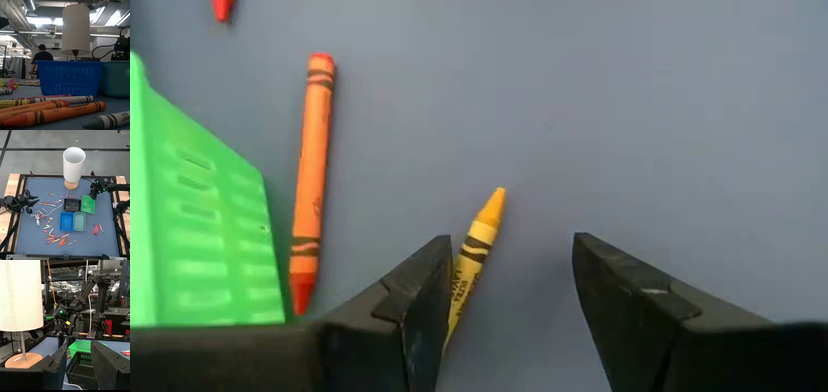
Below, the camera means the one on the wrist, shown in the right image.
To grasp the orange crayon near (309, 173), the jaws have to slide left.
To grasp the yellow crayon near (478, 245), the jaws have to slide left.
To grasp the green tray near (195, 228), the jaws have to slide left.
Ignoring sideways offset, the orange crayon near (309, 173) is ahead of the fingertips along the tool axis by 2cm.
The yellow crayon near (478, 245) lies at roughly 12cm from the camera.
